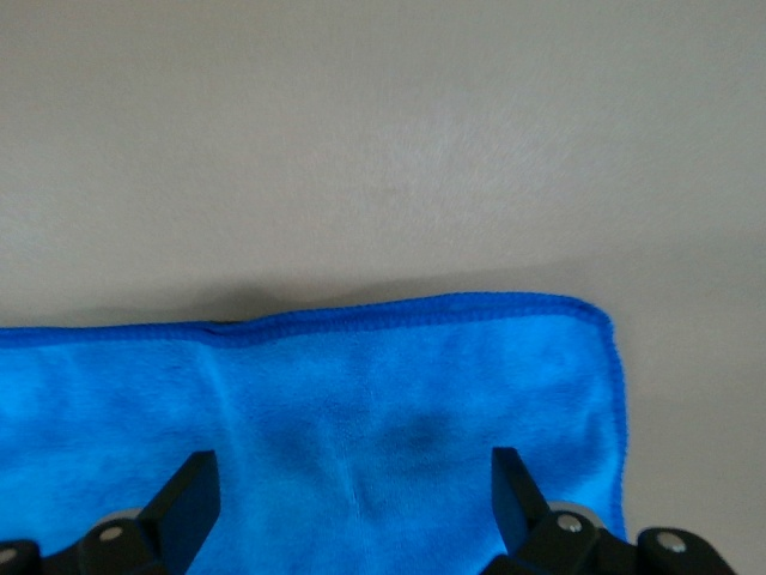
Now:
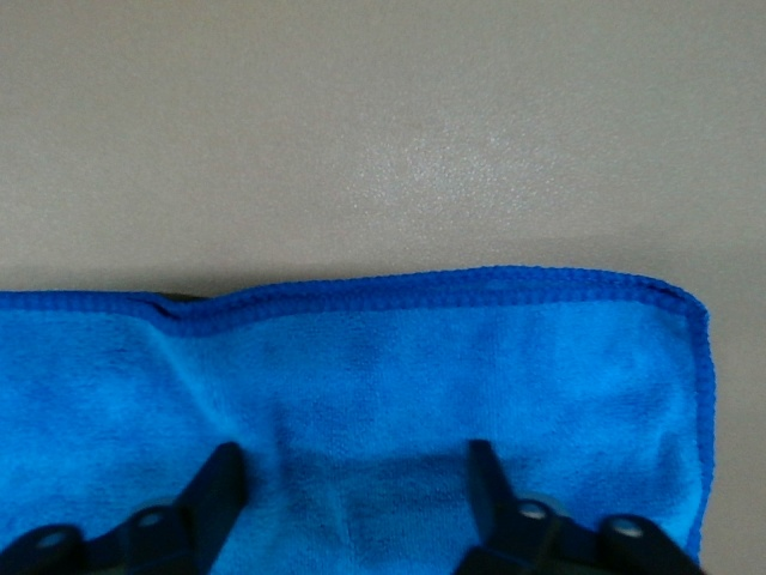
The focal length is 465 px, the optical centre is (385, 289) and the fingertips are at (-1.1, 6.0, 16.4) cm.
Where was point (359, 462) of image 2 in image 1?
[360, 443]
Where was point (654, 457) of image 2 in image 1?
[582, 431]
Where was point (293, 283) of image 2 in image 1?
[305, 310]
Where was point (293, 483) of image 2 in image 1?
[310, 462]
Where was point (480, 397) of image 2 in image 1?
[448, 391]
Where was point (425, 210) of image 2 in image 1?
[401, 251]
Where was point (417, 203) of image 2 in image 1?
[394, 246]
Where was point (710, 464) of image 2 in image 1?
[624, 434]
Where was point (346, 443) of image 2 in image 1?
[350, 429]
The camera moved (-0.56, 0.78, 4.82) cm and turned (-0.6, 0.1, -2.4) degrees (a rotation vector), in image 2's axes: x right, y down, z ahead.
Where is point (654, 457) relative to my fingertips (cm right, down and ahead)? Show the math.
In image 1: (582, 431)
Lens distortion: small
Corrected for the turn = (582, 431) rotated by (0.6, -0.1, 2.4) degrees = (574, 434)
Shift in x = 574 - 654 = -80 px
Pixels from centre = 574 - 385 = 189 px
Depth = (focal length * move right - pixels from centre * move ahead) / shift = (465 * (-0.56) - 189 * 4.82) / (-80) = (-260.4 - 910.98) / (-80) = -1171.38 / (-80) = 14.6 cm
Right of the camera = (x - centre x) * depth / focal length = (654 - 385) * 14.6 / 465 = 8.4 cm
Down from the camera = (y - centre y) * depth / focal length = (457 - 289) * 14.6 / 465 = 5.3 cm
From the fingertips = (right, down, depth) - fingertips = (8.4, 5.3, 14.6) - (-1.1, 6.0, 16.4) = (9.5, -0.7, -1.8) cm
Would closing now pinch that exact spot? no
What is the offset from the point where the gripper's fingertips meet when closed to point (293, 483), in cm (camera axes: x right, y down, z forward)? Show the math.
In image 1: (310, 462)
Lens distortion: small
Corrected for the turn = (310, 462) rotated by (0.6, -0.1, 2.4) degrees = (302, 453)
Shift in y = 453 - 483 = -30 px
Pixels from centre = 453 - 289 = 164 px
Depth = (focal length * move down - pixels from centre * move ahead) / shift = (465 * 0.78 - 164 * 4.82) / (-30) = (362.7 - 790.48) / (-30) = -427.78 / (-30) = 14.3 cm
Right of the camera = (x - centre x) * depth / focal length = (293 - 385) * 14.3 / 465 = -2.8 cm
Down from the camera = (y - centre y) * depth / focal length = (483 - 289) * 14.3 / 465 = 6.0 cm
From the fingertips = (right, down, depth) - fingertips = (-2.8, 6.0, 14.3) - (-1.1, 6.0, 16.4) = (-1.7, 0.0, -2.1) cm
Would closing now pinch that exact spot? yes
